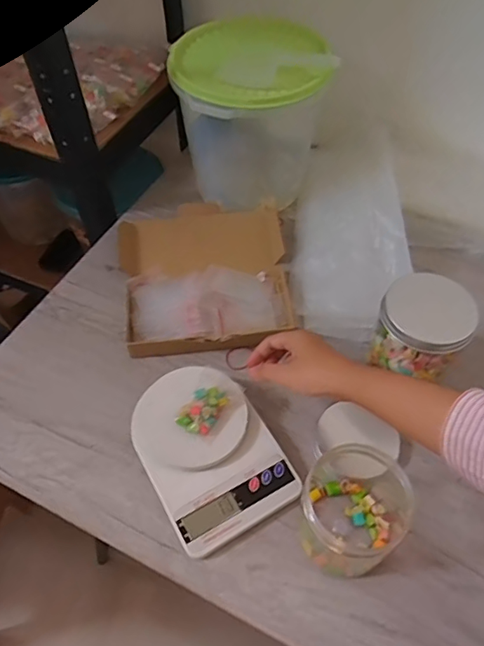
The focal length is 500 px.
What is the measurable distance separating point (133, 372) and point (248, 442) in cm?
17.5

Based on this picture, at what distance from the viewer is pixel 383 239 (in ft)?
2.16

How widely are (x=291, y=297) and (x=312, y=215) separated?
15.1cm

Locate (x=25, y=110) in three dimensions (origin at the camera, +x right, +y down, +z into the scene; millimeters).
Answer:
(-315, -308, 732)

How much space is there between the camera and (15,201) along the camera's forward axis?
3.566ft

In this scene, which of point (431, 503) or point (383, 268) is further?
point (383, 268)

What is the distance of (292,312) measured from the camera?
0.64 metres

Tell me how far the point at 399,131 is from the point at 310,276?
0.982 ft

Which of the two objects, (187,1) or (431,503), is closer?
(431,503)

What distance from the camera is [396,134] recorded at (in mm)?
780

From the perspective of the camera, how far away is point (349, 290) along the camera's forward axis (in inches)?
25.32

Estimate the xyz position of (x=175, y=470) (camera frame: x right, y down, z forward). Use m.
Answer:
(-0.067, 0.147, 0.505)

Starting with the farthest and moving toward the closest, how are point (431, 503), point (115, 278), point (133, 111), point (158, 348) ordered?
point (133, 111)
point (115, 278)
point (158, 348)
point (431, 503)

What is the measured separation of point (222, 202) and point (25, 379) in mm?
379

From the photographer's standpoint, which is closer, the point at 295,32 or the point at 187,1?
the point at 295,32

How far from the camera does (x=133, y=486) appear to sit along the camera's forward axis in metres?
0.52

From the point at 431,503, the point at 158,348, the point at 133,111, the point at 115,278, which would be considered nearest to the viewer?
the point at 431,503

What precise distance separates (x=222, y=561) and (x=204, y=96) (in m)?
0.52

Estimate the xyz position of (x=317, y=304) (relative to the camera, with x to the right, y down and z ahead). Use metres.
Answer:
(0.096, -0.023, 0.642)

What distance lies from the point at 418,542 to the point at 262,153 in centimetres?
57.1

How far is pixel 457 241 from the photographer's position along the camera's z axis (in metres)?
0.71

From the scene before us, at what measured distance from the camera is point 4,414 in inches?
22.47

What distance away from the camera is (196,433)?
513mm
